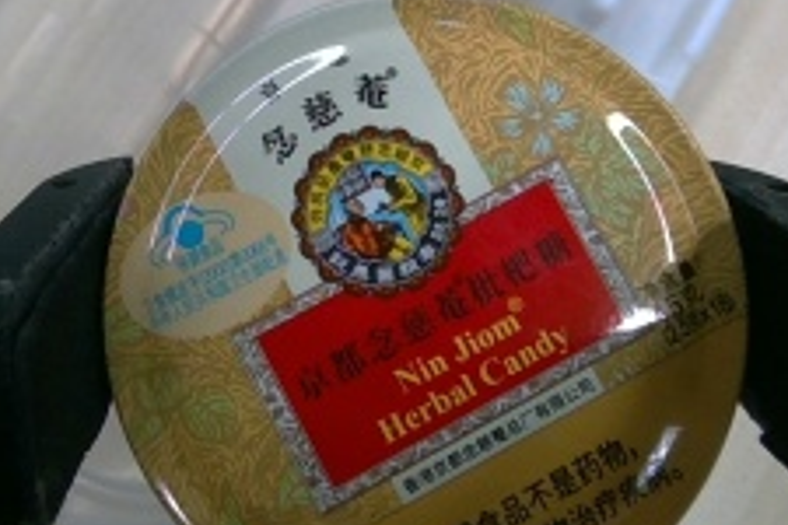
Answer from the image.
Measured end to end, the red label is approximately 3 centimeters.
